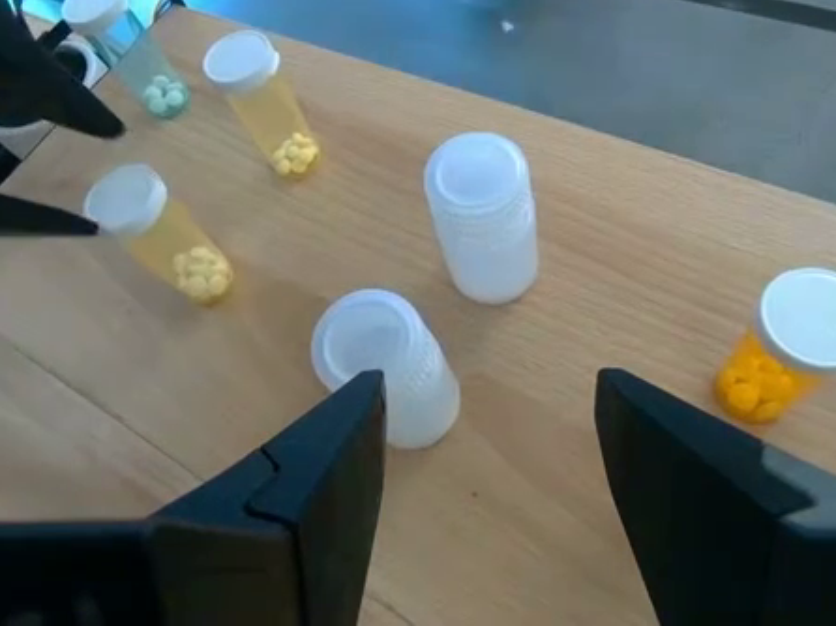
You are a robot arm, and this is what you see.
Is the orange bottle at [797, 334] in the direction the gripper goes when it moves right in the camera image? -> yes
In this photo, which edge of the white bottle at [417, 387] faces toward the orange bottle at [797, 334]: right or left? -> right
